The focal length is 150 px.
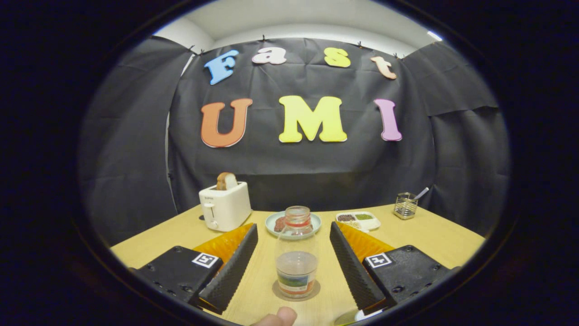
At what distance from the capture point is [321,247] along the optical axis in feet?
1.14

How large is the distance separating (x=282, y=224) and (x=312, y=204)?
24.5 centimetres

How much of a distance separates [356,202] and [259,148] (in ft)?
1.93

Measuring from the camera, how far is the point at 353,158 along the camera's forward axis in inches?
27.12

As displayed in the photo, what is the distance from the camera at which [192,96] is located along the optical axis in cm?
66.5

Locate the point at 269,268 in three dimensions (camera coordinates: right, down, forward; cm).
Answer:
(-5.7, 27.7, 25.1)

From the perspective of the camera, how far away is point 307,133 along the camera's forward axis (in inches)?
27.51

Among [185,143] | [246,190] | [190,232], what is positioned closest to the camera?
[190,232]

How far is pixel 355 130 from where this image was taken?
69.3 cm

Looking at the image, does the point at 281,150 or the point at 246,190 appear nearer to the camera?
the point at 246,190

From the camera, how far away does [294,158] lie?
2.283 feet

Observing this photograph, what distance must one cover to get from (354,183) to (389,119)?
18.90 inches

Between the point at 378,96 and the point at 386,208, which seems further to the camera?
the point at 378,96

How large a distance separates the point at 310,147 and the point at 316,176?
0.17 metres

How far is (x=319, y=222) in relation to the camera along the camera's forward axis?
19.51 inches

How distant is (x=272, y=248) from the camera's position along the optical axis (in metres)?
0.35

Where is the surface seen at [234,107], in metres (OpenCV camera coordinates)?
(-0.322, -0.362, 0.695)
